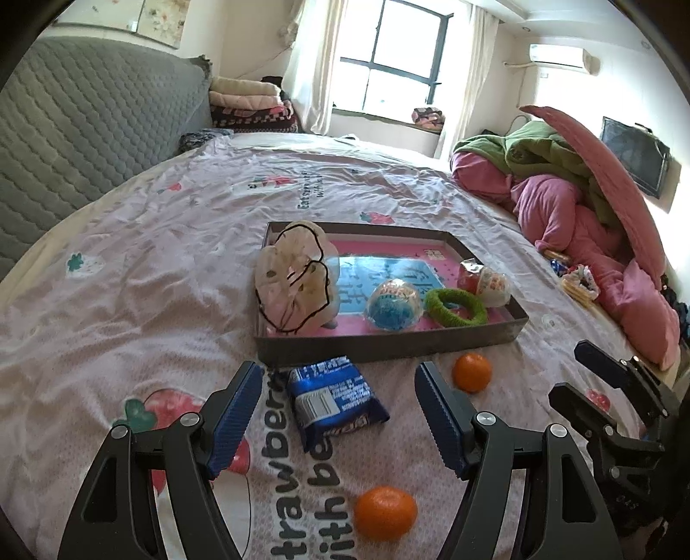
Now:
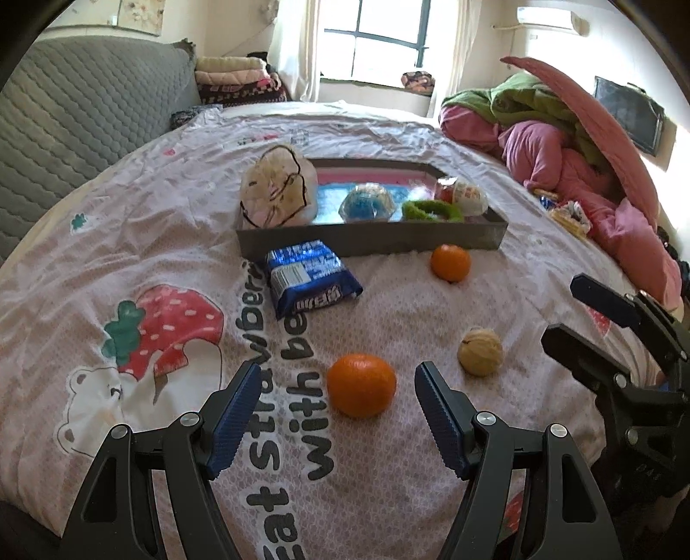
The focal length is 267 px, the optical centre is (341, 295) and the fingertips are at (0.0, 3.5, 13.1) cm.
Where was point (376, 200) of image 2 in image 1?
[406, 307]
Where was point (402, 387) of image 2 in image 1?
[420, 509]
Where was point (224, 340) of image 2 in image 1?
[252, 473]
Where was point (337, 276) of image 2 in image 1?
[366, 405]
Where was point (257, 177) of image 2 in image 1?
[275, 266]
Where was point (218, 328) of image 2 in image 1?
[244, 459]
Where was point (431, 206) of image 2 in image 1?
[454, 296]
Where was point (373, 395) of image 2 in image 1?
[396, 526]
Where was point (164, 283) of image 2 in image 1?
[175, 388]
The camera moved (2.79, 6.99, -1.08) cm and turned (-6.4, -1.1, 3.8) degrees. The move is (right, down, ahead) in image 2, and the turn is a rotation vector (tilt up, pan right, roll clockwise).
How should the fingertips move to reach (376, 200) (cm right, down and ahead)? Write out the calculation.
In image 1: (406, 307)
Lens distortion: too large to triangulate
Depth by eye ≈ 23.8 cm
Right of the camera ≈ 3.4 cm
Down from the camera ≈ -9.0 cm
Offset = (right, down, depth) - fingertips = (3.4, -9.0, 23.8) - (0.0, 3.5, 13.1) = (3.4, -12.5, 10.7) cm
Between the fingers? no
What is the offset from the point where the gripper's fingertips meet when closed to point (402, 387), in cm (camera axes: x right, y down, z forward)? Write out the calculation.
In image 1: (420, 509)
Lens distortion: too large to triangulate
Depth by eye ≈ 15.9 cm
Right of the camera ≈ 3.9 cm
Down from the camera ≈ 5.9 cm
Offset = (right, down, depth) - fingertips = (3.9, 5.9, 15.9) - (0.0, 3.5, 13.1) = (3.9, 2.4, 2.8) cm
Between the fingers? no
